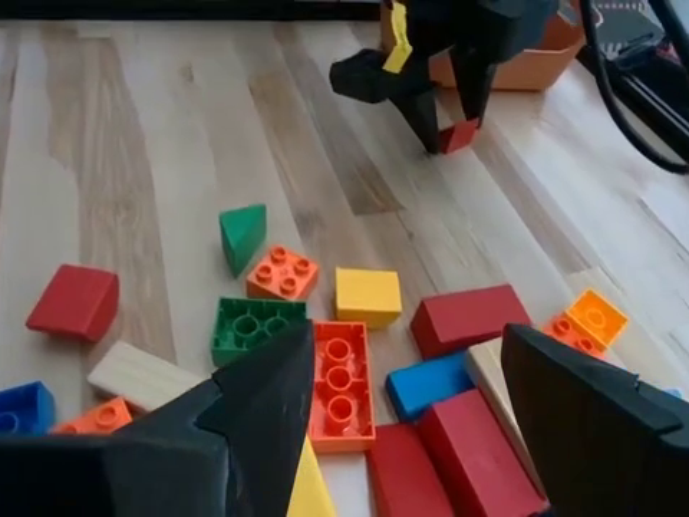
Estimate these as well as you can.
For the fingertips to be even with the small red block near (73, 313), the arm must advance 4.4in.
Aligning the claw with the blue block near (10, 411) in the end effector's frame takes 6.7in to the left and 3.0in down.
Centering the tool tip on the small red block near (73, 313) calls for a sideways translation of 6.3in to the left.
The remaining forward travel before the fingers are even with the blue block near (10, 411) is 2.8in.
